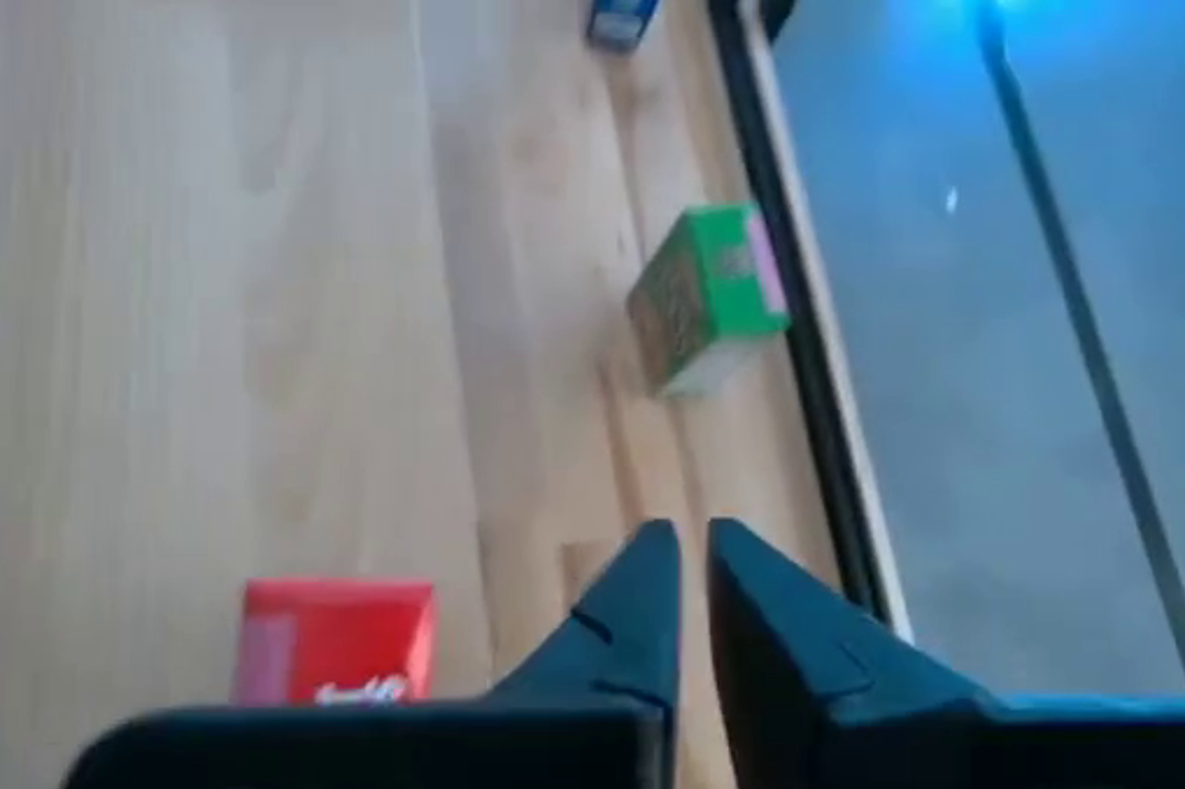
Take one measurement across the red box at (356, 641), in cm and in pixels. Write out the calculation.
Physical size ≈ 3.9 cm
Edge pixels: (240, 641), (431, 641)
Apparent size = 431 − 240 = 191 px
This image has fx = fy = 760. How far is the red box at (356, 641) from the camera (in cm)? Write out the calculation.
Distance from the camera = focal length × physical size ÷ apparent size = 760 × 3.9 ÷ 191 = 15.5 cm
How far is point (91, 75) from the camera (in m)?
0.303
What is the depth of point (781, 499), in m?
0.503
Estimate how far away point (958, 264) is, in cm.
178.5
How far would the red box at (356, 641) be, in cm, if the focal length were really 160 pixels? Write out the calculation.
Distance from the camera = focal length × physical size ÷ apparent size = 160 × 3.9 ÷ 191 = 3.3 cm
